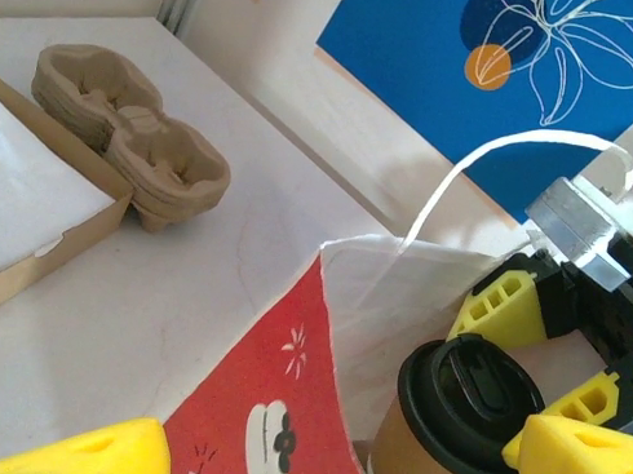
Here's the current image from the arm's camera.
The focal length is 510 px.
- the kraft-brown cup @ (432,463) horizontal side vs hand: Right.
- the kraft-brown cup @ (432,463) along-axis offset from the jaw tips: 11.9 cm.
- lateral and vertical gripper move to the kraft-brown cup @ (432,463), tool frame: 4.7 cm to the right; 13.8 cm down.
